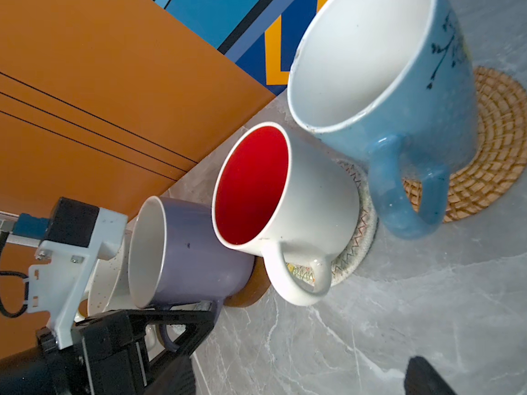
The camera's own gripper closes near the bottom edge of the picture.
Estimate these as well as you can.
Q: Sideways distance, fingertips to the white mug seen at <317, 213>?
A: Right: 0.011 metres
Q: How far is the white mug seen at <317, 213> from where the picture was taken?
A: 0.200 metres
